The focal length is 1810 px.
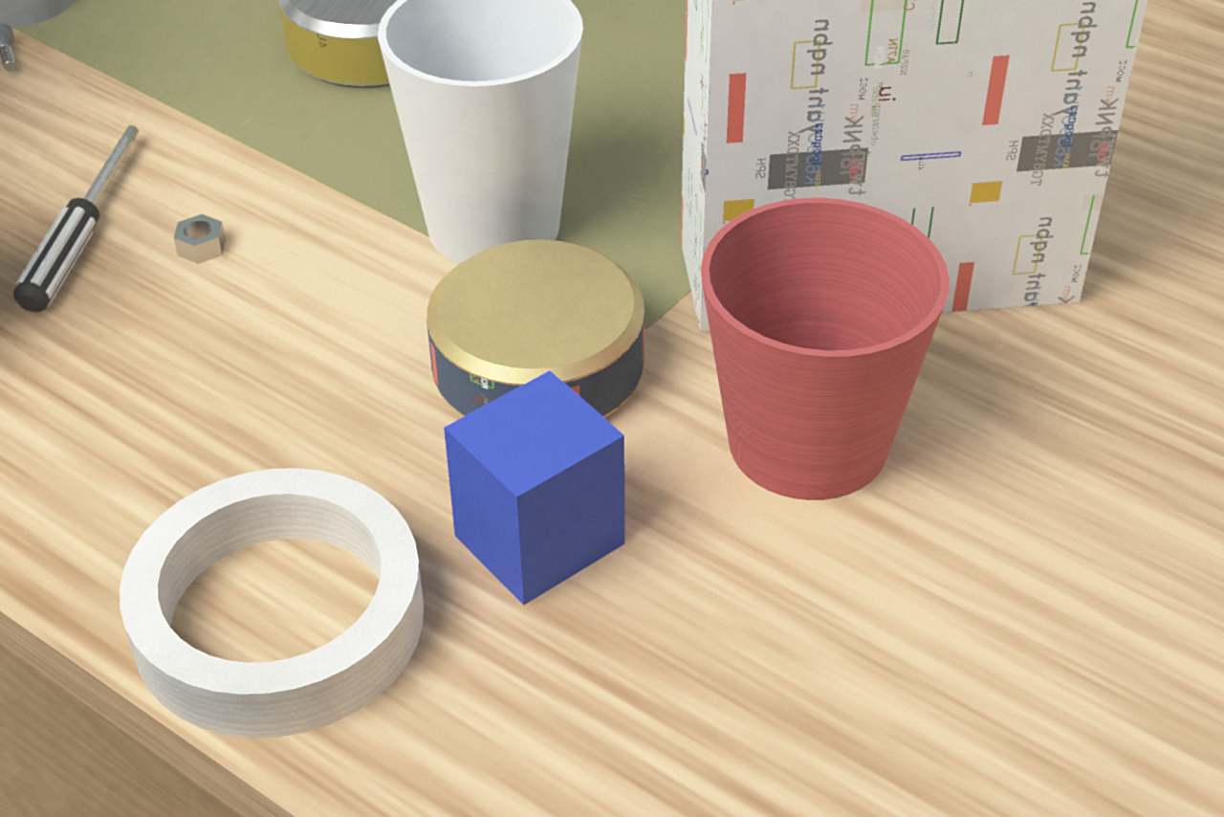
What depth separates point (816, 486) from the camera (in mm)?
667

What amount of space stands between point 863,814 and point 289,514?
0.230 metres

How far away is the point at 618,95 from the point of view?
2.839ft

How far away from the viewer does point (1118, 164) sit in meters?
0.823

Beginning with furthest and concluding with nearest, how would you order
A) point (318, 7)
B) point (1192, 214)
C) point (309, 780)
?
point (318, 7)
point (1192, 214)
point (309, 780)

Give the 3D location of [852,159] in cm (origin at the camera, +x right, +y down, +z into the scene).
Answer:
(9.2, -9.5, 68.9)

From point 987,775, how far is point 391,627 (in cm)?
20.1

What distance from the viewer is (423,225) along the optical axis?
0.794 meters

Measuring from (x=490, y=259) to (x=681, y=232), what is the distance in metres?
0.099

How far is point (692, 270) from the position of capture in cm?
74.9

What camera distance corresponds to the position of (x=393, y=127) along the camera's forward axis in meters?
0.847

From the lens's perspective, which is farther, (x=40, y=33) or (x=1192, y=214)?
(x=40, y=33)

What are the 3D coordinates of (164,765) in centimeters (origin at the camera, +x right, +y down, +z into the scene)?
(-39.3, 31.4, 158.9)

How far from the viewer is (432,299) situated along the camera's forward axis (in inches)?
27.85

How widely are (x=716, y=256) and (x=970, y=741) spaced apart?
19.1 centimetres

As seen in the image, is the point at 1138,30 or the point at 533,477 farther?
the point at 1138,30

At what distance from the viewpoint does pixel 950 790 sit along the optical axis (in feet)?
1.909

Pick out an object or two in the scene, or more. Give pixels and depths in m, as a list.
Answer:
- cup (819, 303): 0.691 m
